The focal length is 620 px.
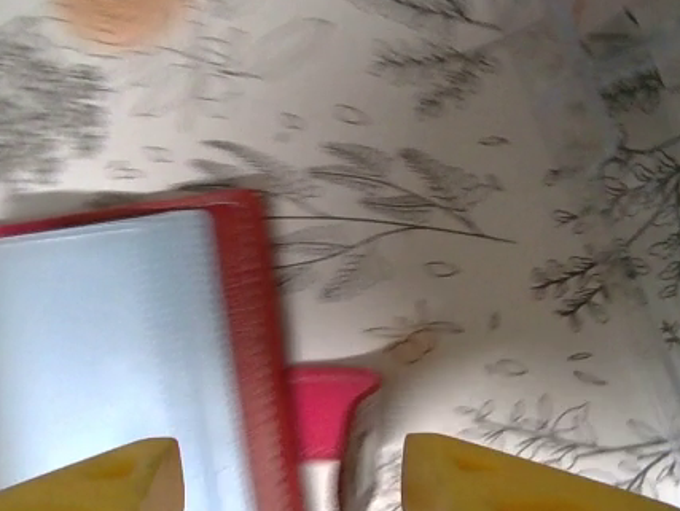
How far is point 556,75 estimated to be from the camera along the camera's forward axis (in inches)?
4.67

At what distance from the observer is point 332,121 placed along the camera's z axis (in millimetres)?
132

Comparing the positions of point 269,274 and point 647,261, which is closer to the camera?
point 647,261

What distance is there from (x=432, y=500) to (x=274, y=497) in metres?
0.072

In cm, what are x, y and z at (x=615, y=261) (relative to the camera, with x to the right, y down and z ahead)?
(5.1, 0.1, 11.9)

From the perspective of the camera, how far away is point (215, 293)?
0.143 meters

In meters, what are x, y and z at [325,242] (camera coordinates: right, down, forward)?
(-0.003, -0.003, 0.135)

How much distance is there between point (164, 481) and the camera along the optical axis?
0.083 metres

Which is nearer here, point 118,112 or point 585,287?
point 585,287

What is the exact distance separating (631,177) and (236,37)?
0.280 ft

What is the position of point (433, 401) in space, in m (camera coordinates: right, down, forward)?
(0.019, 0.030, 0.133)

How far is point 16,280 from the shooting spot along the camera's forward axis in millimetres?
156

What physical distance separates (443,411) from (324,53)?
3.11 inches

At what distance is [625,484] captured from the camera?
12.4cm

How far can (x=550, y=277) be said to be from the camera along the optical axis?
123 mm

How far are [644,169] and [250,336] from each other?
86 millimetres

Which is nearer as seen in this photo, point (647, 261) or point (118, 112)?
point (647, 261)

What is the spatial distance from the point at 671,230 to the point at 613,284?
14mm

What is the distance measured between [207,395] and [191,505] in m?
0.028

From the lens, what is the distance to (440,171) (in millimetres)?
127

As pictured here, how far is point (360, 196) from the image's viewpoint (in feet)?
0.433
